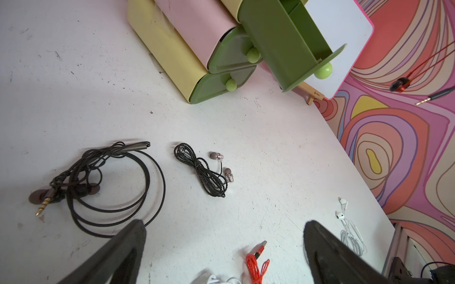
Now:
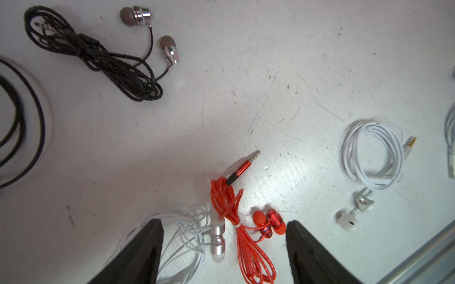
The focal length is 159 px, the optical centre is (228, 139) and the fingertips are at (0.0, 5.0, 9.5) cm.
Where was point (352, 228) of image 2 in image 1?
out of view
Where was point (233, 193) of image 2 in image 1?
[257, 268]
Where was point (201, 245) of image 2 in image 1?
out of view
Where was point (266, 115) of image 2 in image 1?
[267, 219]
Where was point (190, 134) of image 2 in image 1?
[232, 222]
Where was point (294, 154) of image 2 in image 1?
[282, 247]
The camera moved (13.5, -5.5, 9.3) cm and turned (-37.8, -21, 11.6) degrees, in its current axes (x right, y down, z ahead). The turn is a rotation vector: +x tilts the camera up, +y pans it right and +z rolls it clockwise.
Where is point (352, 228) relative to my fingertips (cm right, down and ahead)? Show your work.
In image 1: out of view, so can't triangulate
Depth ≈ 15.0 cm
Right of the camera ≈ 11.7 cm
Down from the camera ≈ 7.9 cm
Offset = (right, down, depth) - fingertips = (11.7, 7.9, 15.0) - (0.0, 5.0, 9.5) = (11.7, 2.9, 5.5) cm
Is that point where the fingertips would close? no
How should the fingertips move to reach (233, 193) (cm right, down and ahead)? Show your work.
In image 1: (257, 268)
Lens distortion: small
With the camera's turn undone = (257, 268) rotated by (37.8, 21, -11.6) degrees = (325, 137)
Shift in x = 325 - 233 = 92 px
Pixels from centre = 325 - 228 = 97 px
Depth = (focal length × move right - pixels from centre × move ahead) / shift = (159 × 13.5 - 97 × 9.3) / 92 = (2146.5 - 902.1) / 92 = 1244.4 / 92 = 13.5 cm
Right of the camera ≈ 0.4 cm
Down from the camera ≈ 4.3 cm
Offset = (right, down, depth) - fingertips = (0.4, 4.3, 13.5) - (0.0, 5.0, 9.5) = (0.4, -0.7, 4.0) cm
Is that point where the fingertips would close? no
